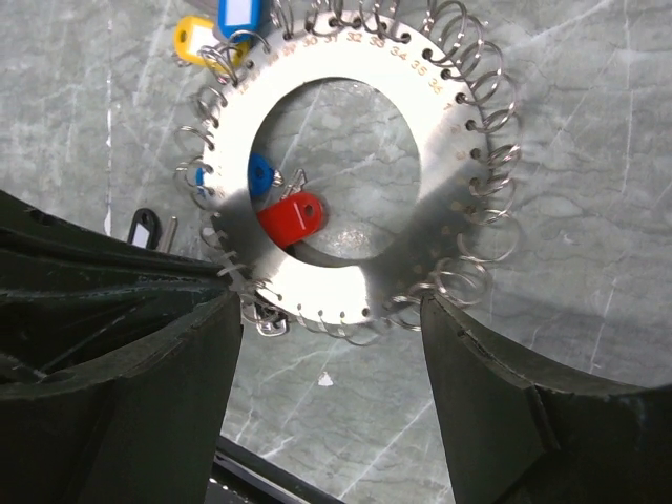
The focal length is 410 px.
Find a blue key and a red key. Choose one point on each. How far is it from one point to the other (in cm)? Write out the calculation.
Blue key: pixel (238, 18), depth ≈ 19.2 cm
Red key: pixel (292, 219), depth ≈ 20.0 cm
Offset in the image plane ≈ 9.7 cm
Depth offset = 20.0 − 19.2 = 0.8 cm
Total distance = √(offset in the image plane² + depth offset²) = √(9.7² + 0.8²) = 9.7 cm
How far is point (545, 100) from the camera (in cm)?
15.4
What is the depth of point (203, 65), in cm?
21.3
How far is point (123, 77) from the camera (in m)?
0.24
